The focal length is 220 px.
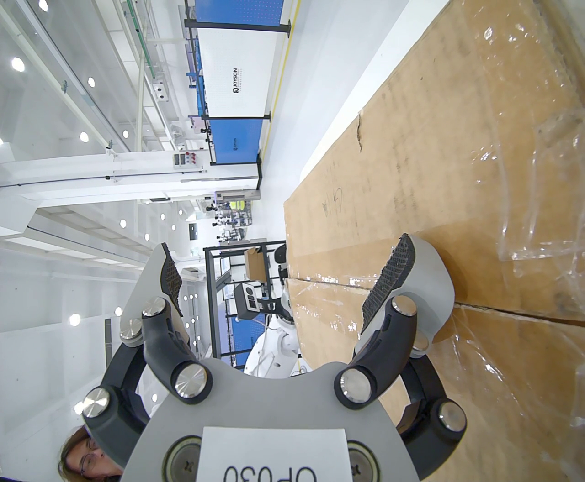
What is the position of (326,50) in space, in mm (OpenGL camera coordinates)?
(346, 1449, -1653)

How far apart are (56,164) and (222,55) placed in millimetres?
2849

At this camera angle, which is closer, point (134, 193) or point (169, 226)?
point (134, 193)

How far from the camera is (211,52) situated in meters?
2.490

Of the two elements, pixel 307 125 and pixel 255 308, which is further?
pixel 307 125

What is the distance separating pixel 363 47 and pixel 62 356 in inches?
245.72

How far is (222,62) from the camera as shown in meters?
2.617

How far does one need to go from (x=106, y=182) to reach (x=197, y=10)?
258.2 cm

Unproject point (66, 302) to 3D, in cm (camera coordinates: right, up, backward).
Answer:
(-419.4, -136.0, -403.0)

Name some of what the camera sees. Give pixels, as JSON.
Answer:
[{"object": "cardboard", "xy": [434, 137]}]

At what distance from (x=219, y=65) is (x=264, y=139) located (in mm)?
1553

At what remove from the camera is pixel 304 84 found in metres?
2.133

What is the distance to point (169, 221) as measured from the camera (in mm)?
5904

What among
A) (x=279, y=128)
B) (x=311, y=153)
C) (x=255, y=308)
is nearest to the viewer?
(x=255, y=308)

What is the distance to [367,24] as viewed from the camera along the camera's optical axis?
1.181 m

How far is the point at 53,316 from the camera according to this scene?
372.9cm

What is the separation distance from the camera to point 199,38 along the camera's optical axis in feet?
7.632

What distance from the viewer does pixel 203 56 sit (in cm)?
252.2
